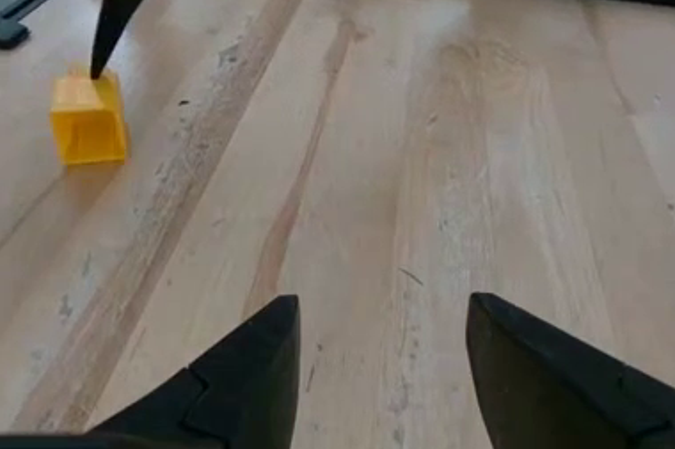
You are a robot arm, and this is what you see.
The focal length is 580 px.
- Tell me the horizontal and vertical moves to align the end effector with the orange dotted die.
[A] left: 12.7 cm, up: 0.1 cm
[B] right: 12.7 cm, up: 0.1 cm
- [A]
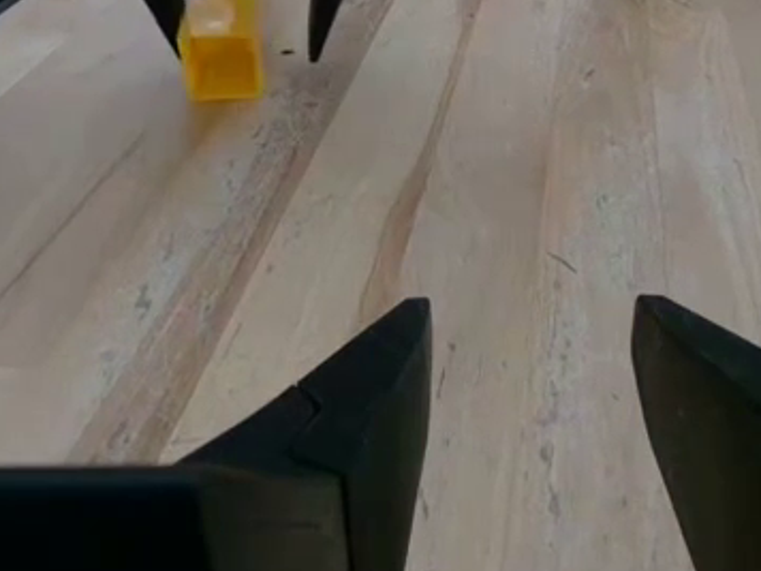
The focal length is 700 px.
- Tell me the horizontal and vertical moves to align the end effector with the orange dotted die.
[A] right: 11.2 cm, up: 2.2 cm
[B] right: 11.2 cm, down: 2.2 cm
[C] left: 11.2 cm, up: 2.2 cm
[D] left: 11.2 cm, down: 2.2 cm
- [C]
